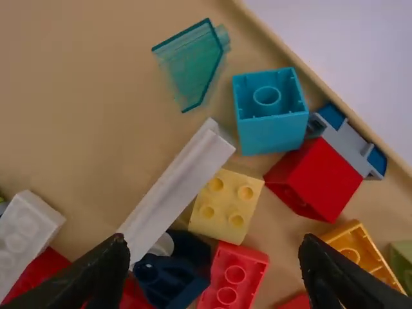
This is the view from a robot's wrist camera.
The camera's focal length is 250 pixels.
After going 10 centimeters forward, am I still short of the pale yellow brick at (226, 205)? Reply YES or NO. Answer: NO
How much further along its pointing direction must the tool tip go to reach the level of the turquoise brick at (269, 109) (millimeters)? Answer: 48
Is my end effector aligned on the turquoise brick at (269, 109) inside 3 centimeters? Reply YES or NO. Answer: NO
